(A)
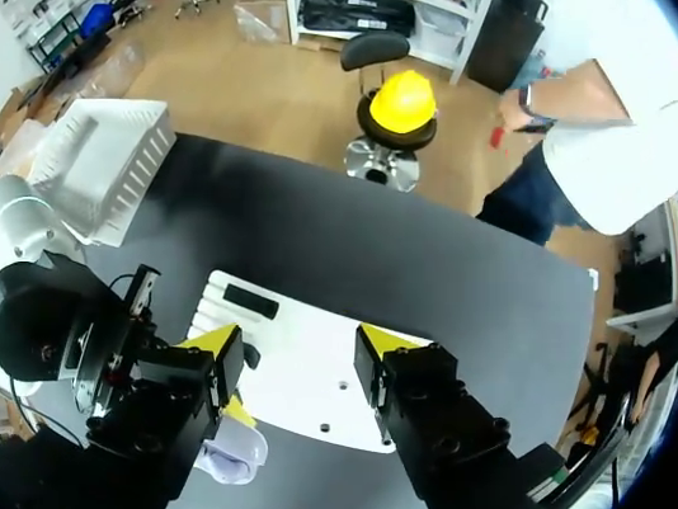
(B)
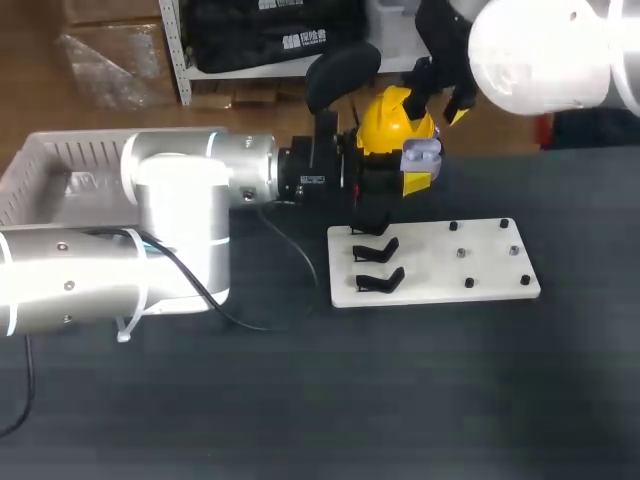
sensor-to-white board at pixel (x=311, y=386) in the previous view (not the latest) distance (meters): 0.290
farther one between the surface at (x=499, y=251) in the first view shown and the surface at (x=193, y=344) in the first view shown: surface at (x=499, y=251) in the first view shown
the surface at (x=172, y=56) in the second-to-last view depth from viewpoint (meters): 1.391
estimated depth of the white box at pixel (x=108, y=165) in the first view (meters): 0.345
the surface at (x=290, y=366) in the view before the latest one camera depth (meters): 0.294
